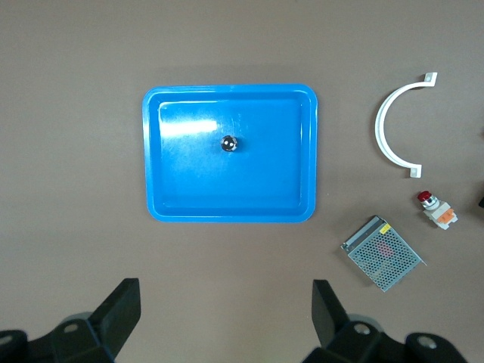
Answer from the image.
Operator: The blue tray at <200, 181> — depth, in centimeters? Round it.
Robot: 60
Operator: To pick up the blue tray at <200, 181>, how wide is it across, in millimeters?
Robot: 334
